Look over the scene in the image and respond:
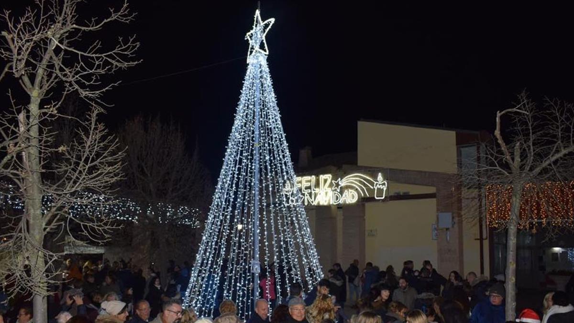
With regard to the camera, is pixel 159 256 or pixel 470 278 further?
pixel 159 256

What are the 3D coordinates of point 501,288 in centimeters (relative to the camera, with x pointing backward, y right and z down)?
(-941, 300, 178)

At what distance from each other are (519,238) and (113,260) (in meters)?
18.3

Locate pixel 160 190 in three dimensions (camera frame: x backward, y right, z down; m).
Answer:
(-28.55, -5.36, 1.24)

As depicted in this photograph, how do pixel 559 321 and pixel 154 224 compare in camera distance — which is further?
pixel 154 224

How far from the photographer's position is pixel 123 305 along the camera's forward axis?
8.38m

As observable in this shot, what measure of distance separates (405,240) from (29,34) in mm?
21216

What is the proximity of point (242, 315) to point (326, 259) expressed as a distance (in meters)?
8.73

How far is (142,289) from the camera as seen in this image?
17344 millimetres

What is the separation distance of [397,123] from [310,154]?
13175mm

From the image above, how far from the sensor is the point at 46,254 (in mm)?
7043

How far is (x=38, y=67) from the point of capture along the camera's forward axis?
6.93m

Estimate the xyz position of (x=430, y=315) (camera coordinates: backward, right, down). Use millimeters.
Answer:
(-9195, 1963, 2097)

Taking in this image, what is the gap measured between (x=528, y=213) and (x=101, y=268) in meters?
14.5

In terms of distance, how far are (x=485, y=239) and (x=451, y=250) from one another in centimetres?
128

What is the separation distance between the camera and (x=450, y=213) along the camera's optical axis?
20578 mm

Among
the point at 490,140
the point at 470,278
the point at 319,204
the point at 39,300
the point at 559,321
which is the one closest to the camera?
the point at 39,300

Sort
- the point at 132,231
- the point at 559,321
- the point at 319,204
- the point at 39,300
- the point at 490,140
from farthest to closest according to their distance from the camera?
the point at 132,231
the point at 319,204
the point at 490,140
the point at 559,321
the point at 39,300

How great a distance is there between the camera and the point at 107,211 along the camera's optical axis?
945 inches

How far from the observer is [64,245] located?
71.7 ft

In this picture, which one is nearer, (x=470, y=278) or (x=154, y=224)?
(x=470, y=278)

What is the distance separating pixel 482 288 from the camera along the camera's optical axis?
456 inches

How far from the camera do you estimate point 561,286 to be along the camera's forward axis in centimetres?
2259
